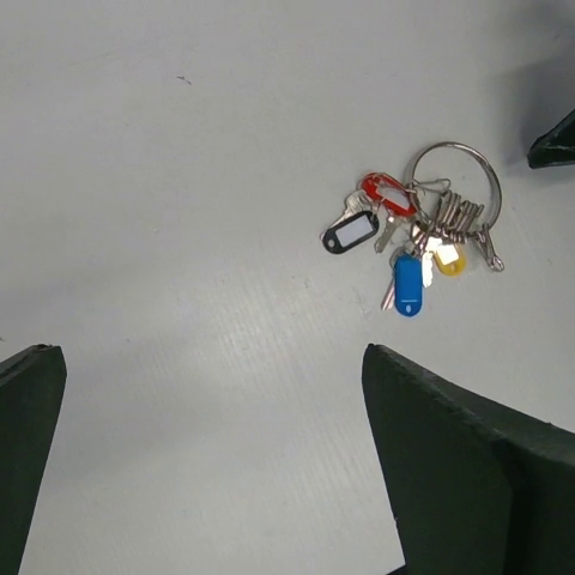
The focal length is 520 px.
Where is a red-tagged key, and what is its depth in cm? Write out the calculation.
Position in the image: (383, 191)
Endpoints: (365, 177), (415, 209)
Size in pixels = √((415 − 365)² + (209 − 177)²) = 59 px
Real size ≈ 4.6 cm
Depth = focal length × real size ÷ size in pixels = 520 × 4.6 ÷ 59 = 40.5 cm
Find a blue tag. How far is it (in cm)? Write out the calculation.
Position in the image: (409, 290)
Endpoints: (409, 255), (409, 316)
Size in pixels = 316 − 255 = 61 px
Real size ≈ 4.7 cm
Depth = focal length × real size ÷ size in pixels = 520 × 4.7 ÷ 61 = 40.1 cm
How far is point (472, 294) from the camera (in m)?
0.406
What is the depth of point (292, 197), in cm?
39.7
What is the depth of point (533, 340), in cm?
40.8
